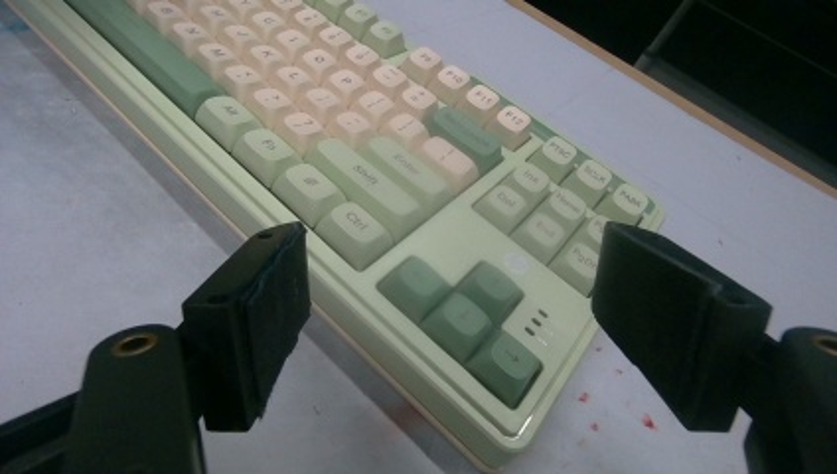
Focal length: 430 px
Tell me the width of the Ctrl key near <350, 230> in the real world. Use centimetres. 2.2 cm
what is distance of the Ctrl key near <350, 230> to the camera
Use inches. 5.8 in
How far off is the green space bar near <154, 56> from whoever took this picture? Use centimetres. 17.6 cm
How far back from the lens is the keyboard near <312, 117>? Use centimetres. 18.3 cm
